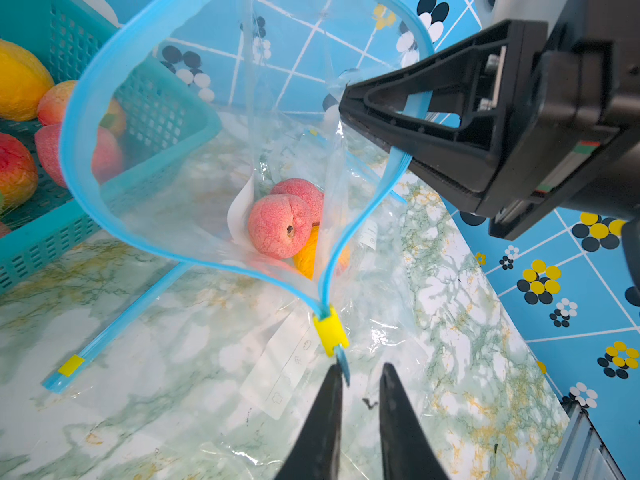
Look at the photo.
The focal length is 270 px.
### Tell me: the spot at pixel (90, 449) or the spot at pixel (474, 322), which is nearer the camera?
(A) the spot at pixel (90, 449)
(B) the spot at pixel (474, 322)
A

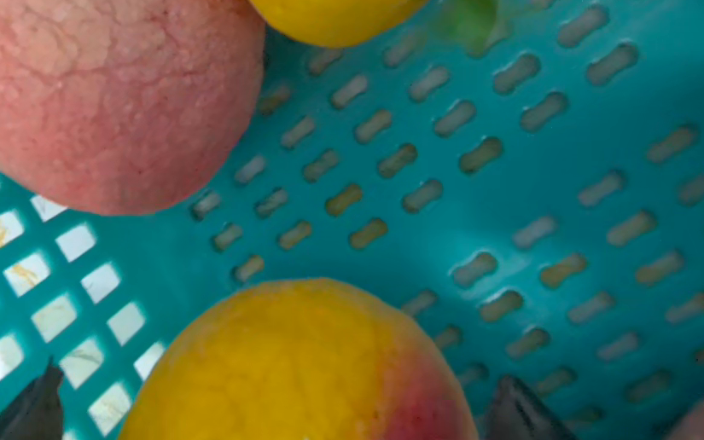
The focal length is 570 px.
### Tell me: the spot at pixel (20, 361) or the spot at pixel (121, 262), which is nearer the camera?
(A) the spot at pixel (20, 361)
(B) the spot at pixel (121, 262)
A

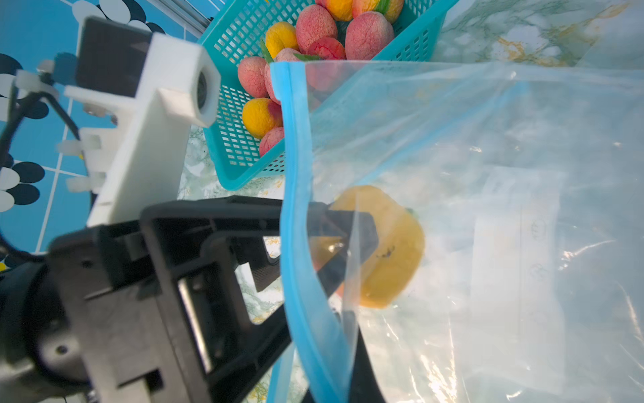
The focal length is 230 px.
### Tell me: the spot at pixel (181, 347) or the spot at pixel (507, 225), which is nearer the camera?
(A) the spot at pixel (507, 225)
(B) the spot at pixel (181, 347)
B

